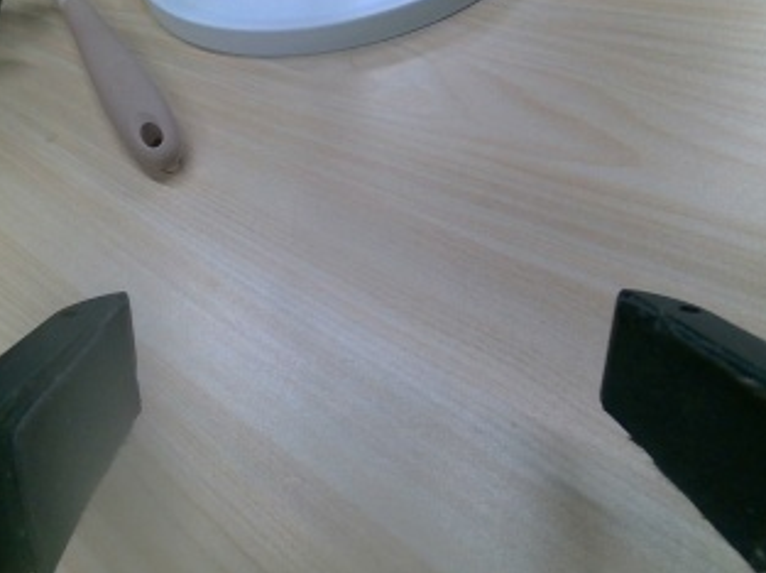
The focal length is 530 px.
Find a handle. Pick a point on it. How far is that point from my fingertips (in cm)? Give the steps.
Where the fingertips would meet: at (364, 312), depth ≈ 11.2 cm
Handle: at (126, 91), depth ≈ 21.0 cm
Ahead = object depth - fingertip depth = 21.0 - 11.2 = 9.8 cm
Right of the fingertips ≈ -8.7 cm
Down from the fingertips ≈ -8.2 cm
Straight-line distance = sqrt(ahead^2 + right^2 + down^2) = sqrt(9.8^2 + (-8.7)^2 + (-8.2)^2) = 15.5 cm
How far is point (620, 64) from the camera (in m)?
0.184
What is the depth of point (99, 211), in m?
0.195
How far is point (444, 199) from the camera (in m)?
0.167
